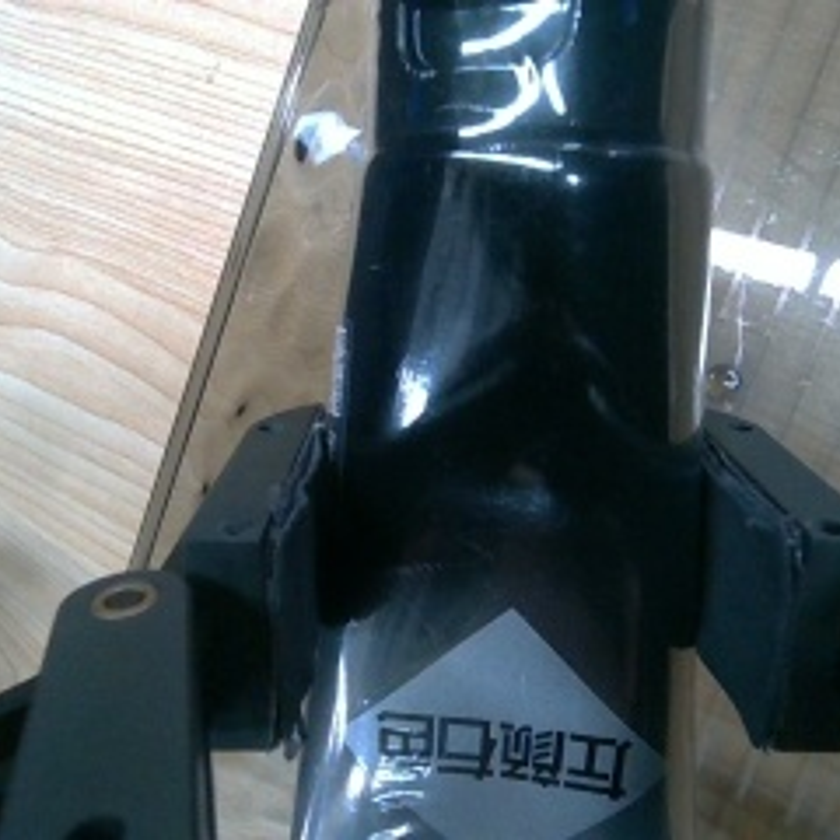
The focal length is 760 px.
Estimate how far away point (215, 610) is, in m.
0.071
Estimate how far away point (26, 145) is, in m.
0.253
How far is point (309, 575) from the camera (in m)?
0.081
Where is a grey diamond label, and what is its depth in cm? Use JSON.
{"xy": [491, 747], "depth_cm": 7.9}
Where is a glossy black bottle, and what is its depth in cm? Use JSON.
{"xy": [519, 411], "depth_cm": 7.8}
